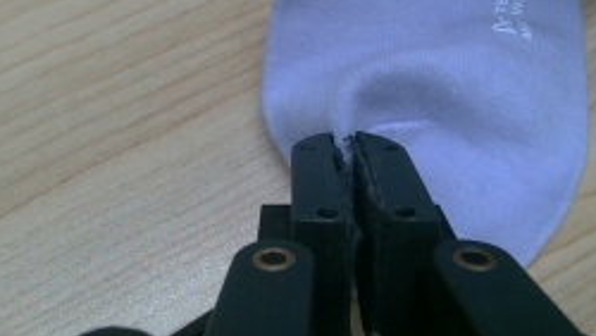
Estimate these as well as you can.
[INFO] depth at the point at <46, 139>: 12.5 cm
[INFO] the point at <153, 72> camera range: 13.2 cm
[INFO] distance from camera to the point at <13, 203>: 11.9 cm
[INFO] camera proximity the point at <590, 84> vs the point at <497, 303>: the point at <497, 303>
[INFO] depth reading for the point at <25, 153>: 12.4 cm
